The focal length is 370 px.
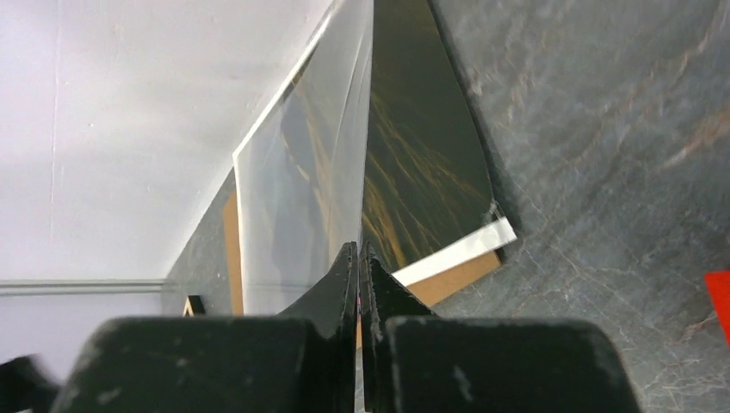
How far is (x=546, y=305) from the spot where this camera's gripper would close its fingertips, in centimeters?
10.8

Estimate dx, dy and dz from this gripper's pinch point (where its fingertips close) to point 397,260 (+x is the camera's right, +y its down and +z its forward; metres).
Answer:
(0.027, 0.022, 0.125)

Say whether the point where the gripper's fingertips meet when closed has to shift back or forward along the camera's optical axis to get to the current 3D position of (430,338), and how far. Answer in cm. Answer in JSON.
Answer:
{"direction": "back", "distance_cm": 11.7}

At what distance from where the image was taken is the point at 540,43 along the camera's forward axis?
0.207 m

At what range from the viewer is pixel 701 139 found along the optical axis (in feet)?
0.486

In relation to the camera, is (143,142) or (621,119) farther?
(143,142)

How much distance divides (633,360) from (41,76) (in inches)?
24.23

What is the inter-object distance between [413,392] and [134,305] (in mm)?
1166

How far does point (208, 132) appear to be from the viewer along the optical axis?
0.575 metres

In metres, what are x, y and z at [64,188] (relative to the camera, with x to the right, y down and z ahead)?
(-0.503, -0.032, 0.622)

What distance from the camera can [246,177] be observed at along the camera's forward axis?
0.538 m

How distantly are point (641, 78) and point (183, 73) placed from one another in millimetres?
486

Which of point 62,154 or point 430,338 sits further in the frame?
point 62,154

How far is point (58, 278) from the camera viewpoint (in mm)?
898

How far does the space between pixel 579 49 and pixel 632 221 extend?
92 millimetres

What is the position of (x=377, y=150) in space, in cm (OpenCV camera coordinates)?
(1.2, -4.8, 30.8)

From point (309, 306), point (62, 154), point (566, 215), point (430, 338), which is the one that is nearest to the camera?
point (430, 338)

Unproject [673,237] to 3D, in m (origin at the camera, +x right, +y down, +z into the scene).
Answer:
(0.128, 0.012, 0.151)

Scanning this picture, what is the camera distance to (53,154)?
552mm

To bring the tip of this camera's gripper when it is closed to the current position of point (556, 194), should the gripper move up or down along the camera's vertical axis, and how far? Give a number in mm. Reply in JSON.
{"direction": "up", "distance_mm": 23}

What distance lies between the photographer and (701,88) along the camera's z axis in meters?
0.150

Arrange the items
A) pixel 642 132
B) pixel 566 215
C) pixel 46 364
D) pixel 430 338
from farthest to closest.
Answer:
pixel 46 364 > pixel 566 215 > pixel 642 132 > pixel 430 338

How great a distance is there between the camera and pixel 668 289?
15.1 centimetres

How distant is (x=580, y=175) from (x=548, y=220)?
1.06 inches

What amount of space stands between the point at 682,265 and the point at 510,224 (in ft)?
0.251

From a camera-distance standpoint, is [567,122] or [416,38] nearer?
[567,122]

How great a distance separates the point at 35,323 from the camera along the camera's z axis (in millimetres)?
855
